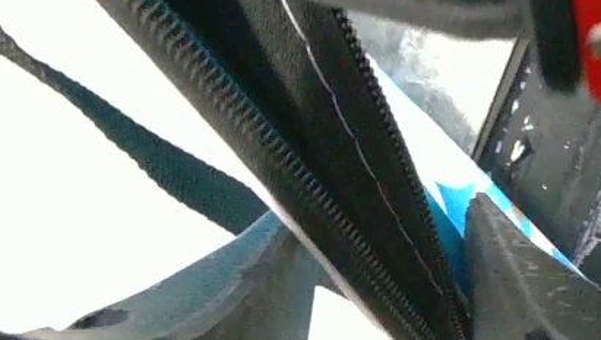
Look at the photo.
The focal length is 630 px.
- Give me the range from the camera to the point at (380, 257). Report lengths in inches. Reply in plain English.
- The point at (380, 257) appears at a camera distance of 4.3 inches.
- what is distance of the point at (13, 181) to the camera
Report lengths in inches. Reply in plain English.
- The depth of the point at (13, 181) is 12.9 inches.
- How far from the camera would you say the point at (446, 85) is? Report lengths in inches. Reply in plain English.
- The camera's distance to the point at (446, 85) comes out to 11.5 inches.
- Can you tell how much farther the camera is from the point at (313, 333) than from the point at (496, 101)? Report lengths in inches. Reply in plain English.
- The distance from the camera to the point at (313, 333) minus the distance to the point at (496, 101) comes out to 2.2 inches.
- Would you say the point at (110, 275) or the point at (157, 289) is farther from the camera? Reply in plain English.
- Between the point at (110, 275) and the point at (157, 289), the one lying at greater depth is the point at (110, 275).
- What is the distance between the point at (446, 85) and the point at (157, 289), measured point to point? Report lengths in inches. Reply in plain English.
- Measured point to point, the point at (446, 85) and the point at (157, 289) are 8.9 inches apart.
